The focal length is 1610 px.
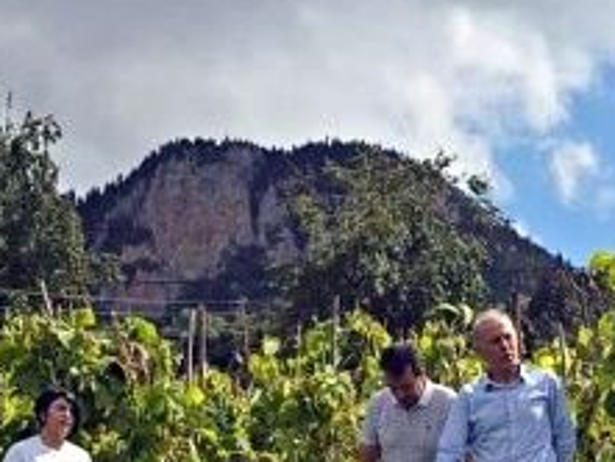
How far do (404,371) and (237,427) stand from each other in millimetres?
1671

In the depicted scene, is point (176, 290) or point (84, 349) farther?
point (176, 290)

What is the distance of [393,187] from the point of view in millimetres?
32678

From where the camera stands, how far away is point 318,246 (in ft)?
106

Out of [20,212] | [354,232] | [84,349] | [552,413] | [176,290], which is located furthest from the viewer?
[176,290]

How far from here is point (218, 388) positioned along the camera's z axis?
818 centimetres

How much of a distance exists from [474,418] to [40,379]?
2.47 m

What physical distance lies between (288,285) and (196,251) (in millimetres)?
40706

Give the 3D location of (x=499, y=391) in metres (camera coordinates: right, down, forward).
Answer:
(0.72, 0.60, 6.01)

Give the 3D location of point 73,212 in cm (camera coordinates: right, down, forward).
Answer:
(-573, -42, 4042)

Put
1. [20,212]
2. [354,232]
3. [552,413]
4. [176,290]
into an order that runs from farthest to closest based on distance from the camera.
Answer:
[176,290] > [20,212] > [354,232] > [552,413]

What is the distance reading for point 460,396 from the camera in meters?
6.06

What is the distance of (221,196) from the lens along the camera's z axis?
76352mm

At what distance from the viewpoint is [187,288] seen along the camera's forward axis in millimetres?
69013

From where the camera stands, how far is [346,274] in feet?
103

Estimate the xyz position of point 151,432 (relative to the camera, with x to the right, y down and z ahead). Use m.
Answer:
(-0.72, 0.93, 7.45)

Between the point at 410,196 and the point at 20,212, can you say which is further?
the point at 20,212

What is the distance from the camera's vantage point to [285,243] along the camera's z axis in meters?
74.5

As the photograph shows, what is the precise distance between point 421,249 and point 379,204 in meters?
1.32

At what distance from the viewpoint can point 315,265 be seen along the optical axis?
105ft

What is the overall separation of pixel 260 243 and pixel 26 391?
216ft

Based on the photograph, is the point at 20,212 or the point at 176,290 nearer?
the point at 20,212

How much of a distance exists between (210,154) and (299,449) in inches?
2776
